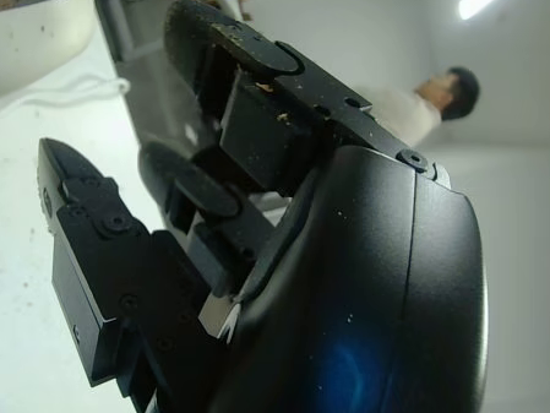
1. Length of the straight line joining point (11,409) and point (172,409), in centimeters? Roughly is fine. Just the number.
25
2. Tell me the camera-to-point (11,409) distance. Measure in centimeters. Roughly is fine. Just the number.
22
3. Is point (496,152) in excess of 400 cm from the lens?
No
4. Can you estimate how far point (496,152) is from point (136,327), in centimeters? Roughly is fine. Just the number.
248
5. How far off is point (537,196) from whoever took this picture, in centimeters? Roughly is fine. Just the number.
217
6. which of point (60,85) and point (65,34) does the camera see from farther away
point (60,85)
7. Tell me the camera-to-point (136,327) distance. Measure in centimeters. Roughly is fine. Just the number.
7
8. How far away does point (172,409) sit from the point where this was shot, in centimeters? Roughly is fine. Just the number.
6
